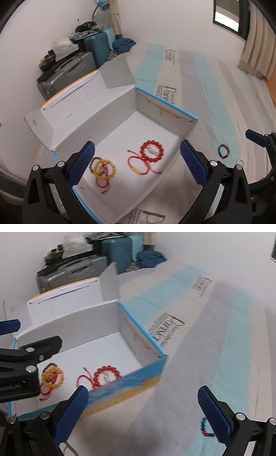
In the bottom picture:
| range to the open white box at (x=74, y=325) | 36.3 centimeters |
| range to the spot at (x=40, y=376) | 32.4 centimeters |
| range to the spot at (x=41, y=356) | 9.3 centimeters |
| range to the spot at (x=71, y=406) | 7.7 centimeters |
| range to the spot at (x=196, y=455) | 21.4 centimeters |
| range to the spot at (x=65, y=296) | 49.9 centimeters |
